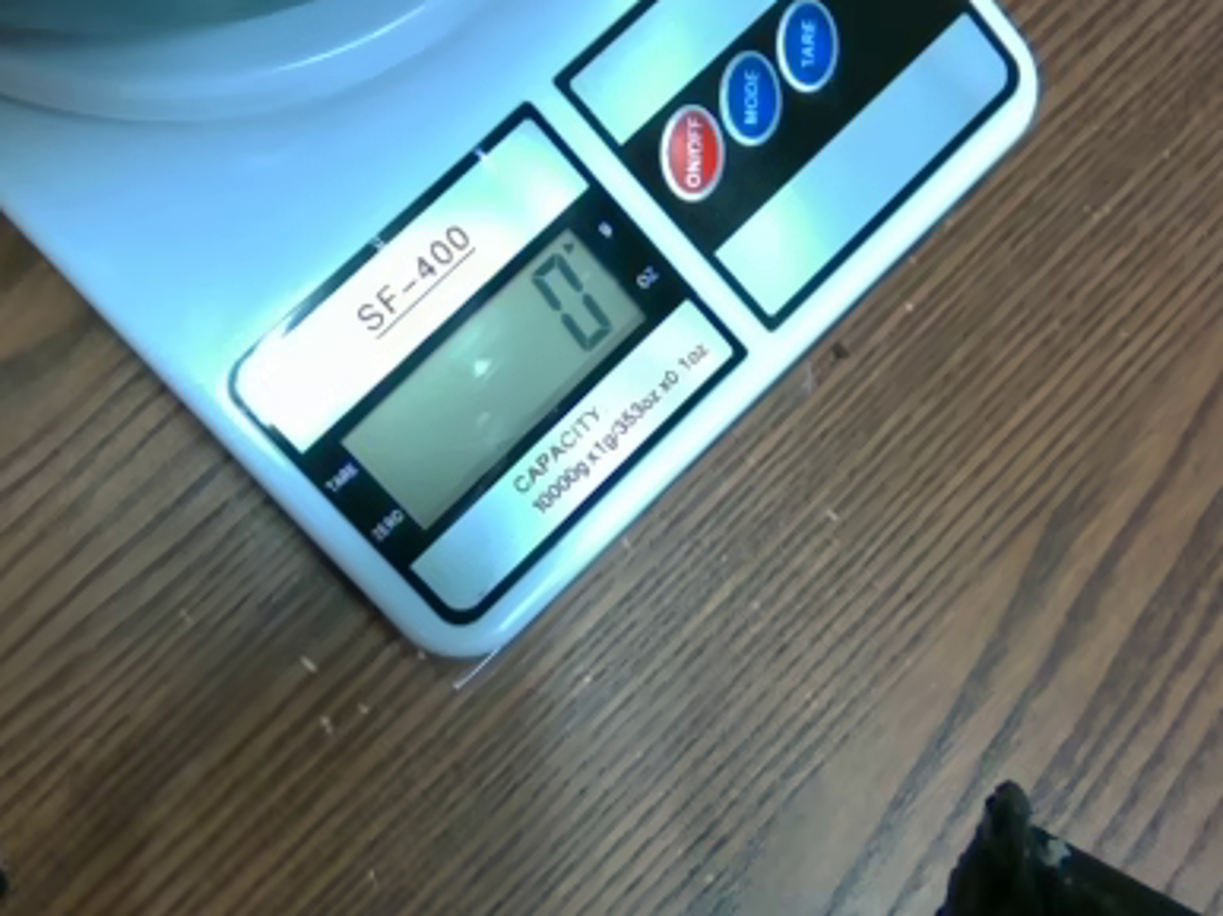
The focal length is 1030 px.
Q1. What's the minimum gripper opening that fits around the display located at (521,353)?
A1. 0.8 inches

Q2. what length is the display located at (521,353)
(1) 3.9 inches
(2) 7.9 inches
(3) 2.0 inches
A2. (3)

